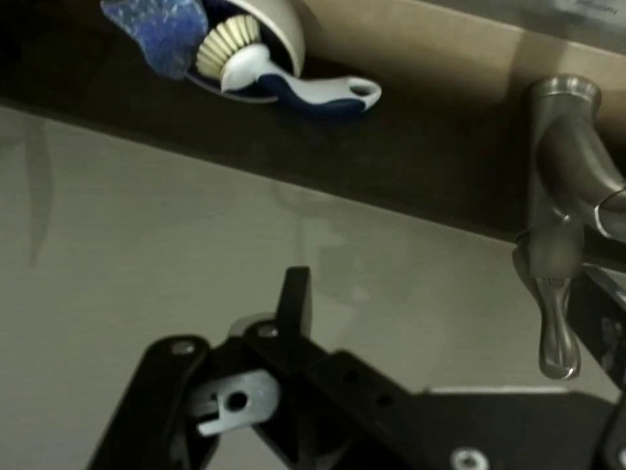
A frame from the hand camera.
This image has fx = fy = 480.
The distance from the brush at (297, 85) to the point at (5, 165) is 286 millimeters.
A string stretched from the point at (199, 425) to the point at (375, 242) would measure 360 millimeters.
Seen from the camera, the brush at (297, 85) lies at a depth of 401 millimeters.
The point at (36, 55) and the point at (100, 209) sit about 171 millimeters from each other.
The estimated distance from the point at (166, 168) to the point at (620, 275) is 454 millimeters.
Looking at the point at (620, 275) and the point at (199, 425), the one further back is the point at (620, 275).
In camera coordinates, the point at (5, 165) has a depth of 469 millimeters.
